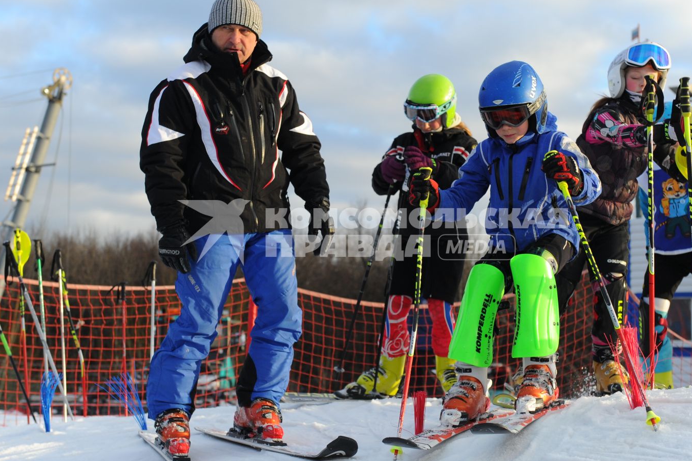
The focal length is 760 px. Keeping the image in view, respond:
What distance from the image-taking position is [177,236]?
3.51m

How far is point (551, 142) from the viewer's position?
3.71m

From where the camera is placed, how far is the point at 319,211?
13.1 feet

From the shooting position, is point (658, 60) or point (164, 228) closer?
point (164, 228)

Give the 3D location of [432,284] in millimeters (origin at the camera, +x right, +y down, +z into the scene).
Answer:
(590, 366, 5185)

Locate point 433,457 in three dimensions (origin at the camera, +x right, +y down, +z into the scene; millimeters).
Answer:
(371, 959, 3220)

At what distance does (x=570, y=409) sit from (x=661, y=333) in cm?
177

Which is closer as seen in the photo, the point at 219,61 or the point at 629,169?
the point at 219,61

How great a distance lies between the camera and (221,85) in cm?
379

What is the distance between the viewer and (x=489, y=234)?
3.78 metres

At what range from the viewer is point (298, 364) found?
17471 mm

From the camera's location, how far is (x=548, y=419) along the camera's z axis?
3210mm

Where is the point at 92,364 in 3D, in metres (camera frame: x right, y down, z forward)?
(-5.59, 2.97, 17.07)

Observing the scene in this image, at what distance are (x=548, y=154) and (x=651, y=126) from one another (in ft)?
2.81

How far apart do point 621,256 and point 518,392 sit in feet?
4.94

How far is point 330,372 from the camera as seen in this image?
18.3 m

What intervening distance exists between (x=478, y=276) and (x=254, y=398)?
53.9 inches

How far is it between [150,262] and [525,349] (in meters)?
4.66

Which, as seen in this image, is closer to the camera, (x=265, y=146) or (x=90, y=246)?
(x=265, y=146)

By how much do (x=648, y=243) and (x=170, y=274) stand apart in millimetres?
26671

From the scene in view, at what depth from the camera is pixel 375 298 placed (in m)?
28.1

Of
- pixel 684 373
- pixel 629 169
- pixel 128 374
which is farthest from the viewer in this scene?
pixel 684 373

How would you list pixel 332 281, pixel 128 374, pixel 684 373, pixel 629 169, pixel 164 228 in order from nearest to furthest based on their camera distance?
pixel 164 228 → pixel 629 169 → pixel 128 374 → pixel 684 373 → pixel 332 281
